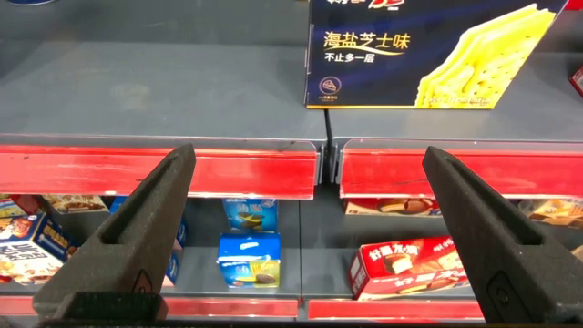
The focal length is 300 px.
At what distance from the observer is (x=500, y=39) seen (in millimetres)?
200

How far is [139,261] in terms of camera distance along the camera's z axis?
0.248ft

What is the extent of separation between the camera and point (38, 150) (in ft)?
0.716

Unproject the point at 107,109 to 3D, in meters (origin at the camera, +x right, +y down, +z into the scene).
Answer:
(-0.153, -0.045, 0.247)

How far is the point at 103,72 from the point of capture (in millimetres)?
280

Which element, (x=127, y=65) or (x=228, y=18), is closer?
(x=127, y=65)

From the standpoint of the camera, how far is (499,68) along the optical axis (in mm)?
216

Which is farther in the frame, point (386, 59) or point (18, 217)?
point (18, 217)

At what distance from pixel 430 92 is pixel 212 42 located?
0.219 meters

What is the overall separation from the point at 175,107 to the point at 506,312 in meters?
0.245

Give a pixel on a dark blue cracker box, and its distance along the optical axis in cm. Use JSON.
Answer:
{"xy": [428, 50], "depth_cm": 20.6}

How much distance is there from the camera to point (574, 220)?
23.10 inches

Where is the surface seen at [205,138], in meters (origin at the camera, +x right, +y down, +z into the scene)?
(-0.065, -0.019, 0.227)

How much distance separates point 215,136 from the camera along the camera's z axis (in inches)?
8.97

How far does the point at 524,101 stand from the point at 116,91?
1.164ft

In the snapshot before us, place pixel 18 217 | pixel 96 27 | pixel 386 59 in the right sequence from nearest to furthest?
1. pixel 386 59
2. pixel 96 27
3. pixel 18 217

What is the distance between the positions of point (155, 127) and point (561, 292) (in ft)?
0.800

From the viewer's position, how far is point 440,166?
111mm
